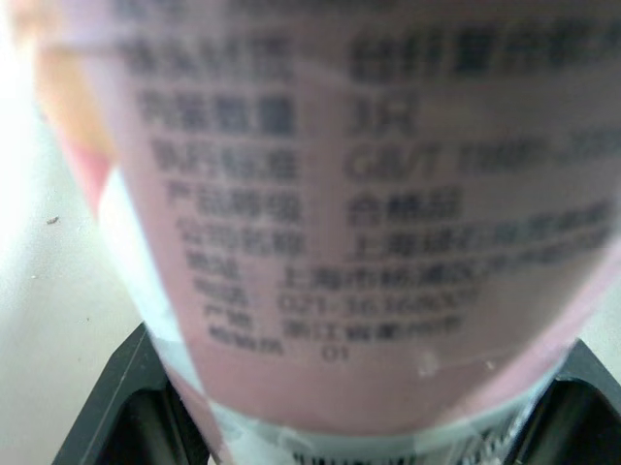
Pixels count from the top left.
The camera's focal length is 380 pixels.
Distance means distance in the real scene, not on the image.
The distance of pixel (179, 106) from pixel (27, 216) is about 0.108 metres.
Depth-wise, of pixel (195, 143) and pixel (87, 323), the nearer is pixel (195, 143).
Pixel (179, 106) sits 0.048 metres from the camera.
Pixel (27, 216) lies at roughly 0.124 metres from the camera.
